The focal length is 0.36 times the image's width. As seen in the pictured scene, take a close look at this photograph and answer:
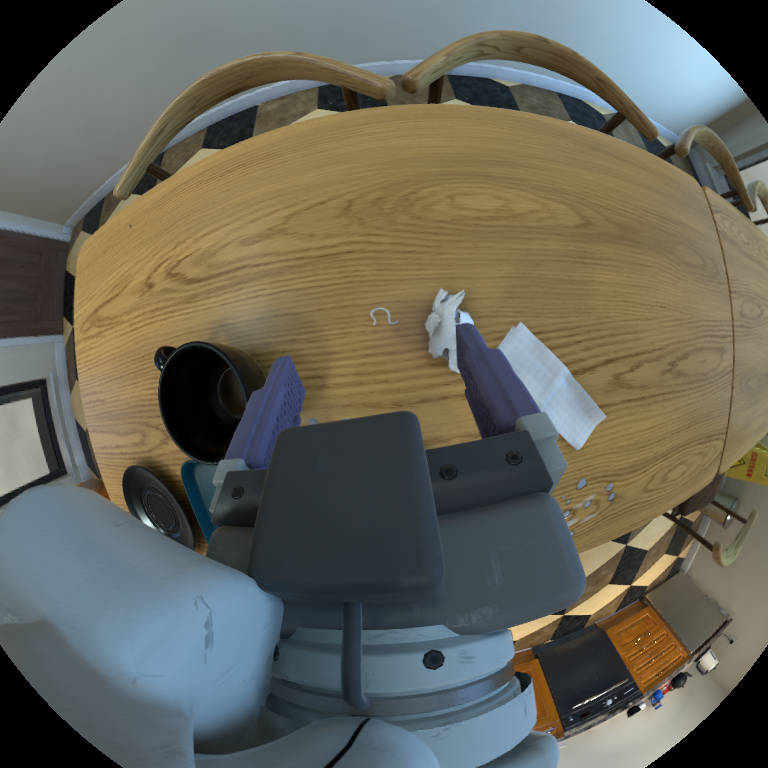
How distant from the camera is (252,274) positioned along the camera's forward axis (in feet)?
0.81

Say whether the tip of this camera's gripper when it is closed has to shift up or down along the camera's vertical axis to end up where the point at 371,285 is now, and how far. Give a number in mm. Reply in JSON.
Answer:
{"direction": "up", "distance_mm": 76}

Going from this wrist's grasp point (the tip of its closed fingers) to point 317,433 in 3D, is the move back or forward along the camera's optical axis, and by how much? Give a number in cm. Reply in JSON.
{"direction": "back", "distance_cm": 10.2}

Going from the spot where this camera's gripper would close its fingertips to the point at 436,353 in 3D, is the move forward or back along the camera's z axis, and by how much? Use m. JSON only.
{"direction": "forward", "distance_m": 0.074}

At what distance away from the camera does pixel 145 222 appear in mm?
241

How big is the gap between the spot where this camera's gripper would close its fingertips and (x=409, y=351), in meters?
0.10

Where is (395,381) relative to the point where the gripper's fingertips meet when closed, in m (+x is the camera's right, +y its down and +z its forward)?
(0.015, 0.012, 0.098)

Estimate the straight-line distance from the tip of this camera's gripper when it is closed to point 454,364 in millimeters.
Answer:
101

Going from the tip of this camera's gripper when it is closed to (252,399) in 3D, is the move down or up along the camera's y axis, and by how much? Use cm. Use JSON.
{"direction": "down", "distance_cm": 2.1}

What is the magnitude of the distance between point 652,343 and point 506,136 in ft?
1.00

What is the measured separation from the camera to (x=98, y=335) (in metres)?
0.27

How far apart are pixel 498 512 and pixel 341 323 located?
223 mm

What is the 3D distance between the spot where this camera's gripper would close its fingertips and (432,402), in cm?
11.5

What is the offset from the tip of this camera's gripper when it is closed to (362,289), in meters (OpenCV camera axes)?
(-0.015, -0.072, 0.087)

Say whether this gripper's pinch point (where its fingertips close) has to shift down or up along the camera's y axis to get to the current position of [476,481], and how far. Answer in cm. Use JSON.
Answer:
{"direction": "down", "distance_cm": 3.8}

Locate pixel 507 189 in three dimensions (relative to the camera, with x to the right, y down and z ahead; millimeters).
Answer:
(128, -201, 221)

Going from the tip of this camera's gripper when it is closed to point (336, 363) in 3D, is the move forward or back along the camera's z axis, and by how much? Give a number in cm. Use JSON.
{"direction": "forward", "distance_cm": 9.8}

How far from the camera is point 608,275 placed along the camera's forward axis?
8.90 inches

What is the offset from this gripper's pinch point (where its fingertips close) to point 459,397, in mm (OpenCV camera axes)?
(75, 26, 97)

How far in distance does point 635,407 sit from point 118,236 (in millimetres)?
758
